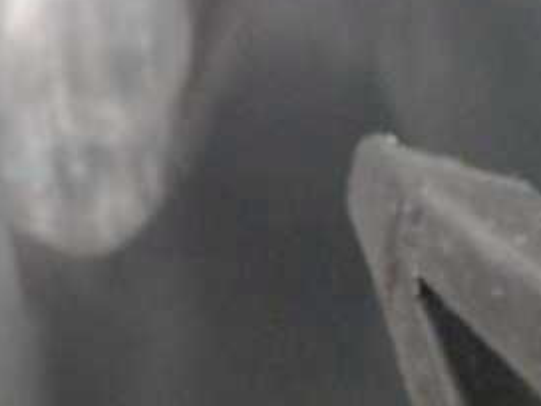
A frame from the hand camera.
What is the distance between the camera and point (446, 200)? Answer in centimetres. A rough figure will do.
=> 13 centimeters
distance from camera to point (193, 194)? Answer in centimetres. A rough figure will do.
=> 46 centimeters
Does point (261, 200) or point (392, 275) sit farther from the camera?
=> point (261, 200)
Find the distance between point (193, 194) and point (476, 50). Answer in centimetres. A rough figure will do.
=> 12 centimeters
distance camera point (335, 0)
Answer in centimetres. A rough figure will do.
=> 49 centimeters
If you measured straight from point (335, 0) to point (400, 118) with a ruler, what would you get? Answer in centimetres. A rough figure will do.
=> 5 centimeters
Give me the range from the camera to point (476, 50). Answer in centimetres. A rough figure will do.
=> 49 centimeters
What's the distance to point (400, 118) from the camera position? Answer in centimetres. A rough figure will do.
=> 48 centimeters
